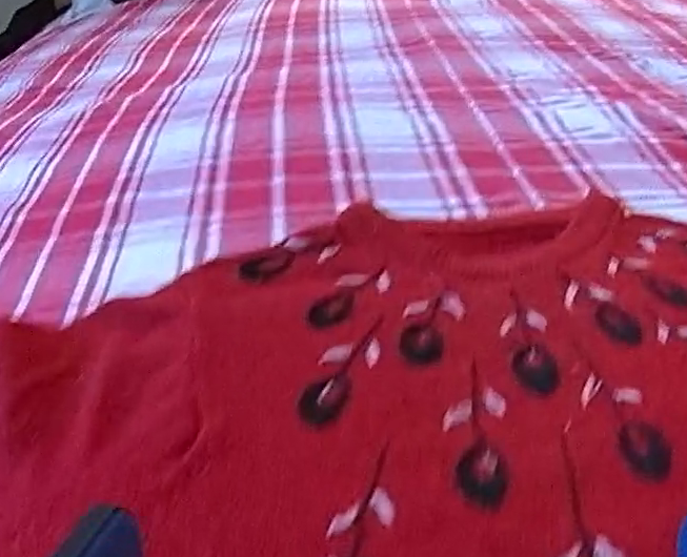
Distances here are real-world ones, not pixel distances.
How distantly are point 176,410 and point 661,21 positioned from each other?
0.824m

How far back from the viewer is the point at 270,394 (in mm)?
274

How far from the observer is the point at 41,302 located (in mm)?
366

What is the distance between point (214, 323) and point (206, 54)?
55.0cm

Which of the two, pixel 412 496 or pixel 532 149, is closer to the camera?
pixel 412 496

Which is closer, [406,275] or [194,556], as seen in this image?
[194,556]

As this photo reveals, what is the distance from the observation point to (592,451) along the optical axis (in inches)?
8.95

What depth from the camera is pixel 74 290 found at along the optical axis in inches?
14.64

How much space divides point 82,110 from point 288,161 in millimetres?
319

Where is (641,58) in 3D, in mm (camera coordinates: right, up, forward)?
(324, 252, 634)

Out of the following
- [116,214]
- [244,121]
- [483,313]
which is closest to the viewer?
[483,313]

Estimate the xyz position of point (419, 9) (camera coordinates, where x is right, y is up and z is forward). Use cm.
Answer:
(9.8, 37.5, 84.0)

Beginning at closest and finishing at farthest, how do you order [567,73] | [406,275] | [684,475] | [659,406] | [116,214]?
1. [684,475]
2. [659,406]
3. [406,275]
4. [116,214]
5. [567,73]

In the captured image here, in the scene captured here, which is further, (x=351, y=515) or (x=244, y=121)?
(x=244, y=121)

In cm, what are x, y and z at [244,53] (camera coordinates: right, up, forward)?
(-12.2, 27.2, 74.0)

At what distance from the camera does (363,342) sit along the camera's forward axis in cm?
29.7

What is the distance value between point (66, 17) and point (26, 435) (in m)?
1.211

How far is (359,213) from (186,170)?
0.168 meters

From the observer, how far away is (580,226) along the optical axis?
13.81 inches

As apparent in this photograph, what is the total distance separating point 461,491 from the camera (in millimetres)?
223

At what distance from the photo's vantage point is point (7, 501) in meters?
0.235

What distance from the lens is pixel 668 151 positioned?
44.2cm

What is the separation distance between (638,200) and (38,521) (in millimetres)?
387
